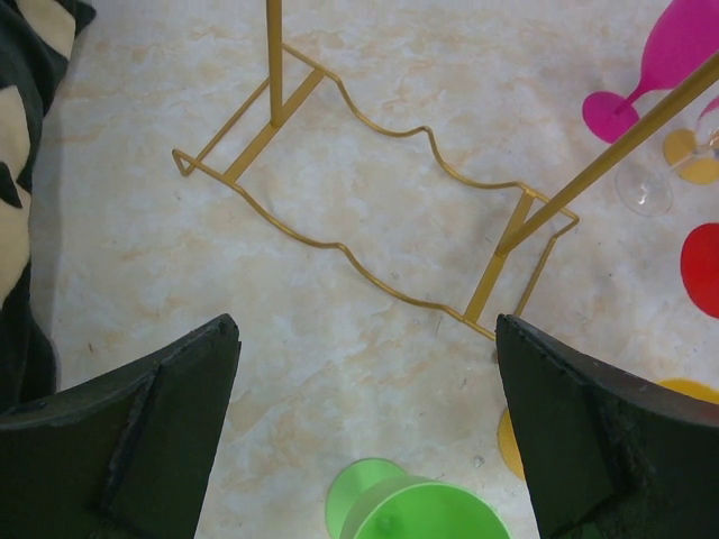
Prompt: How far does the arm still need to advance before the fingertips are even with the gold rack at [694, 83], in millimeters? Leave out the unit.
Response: 115

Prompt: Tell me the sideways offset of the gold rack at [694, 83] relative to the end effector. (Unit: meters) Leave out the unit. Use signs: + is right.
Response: 0.150

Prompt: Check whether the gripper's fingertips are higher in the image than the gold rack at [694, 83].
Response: no

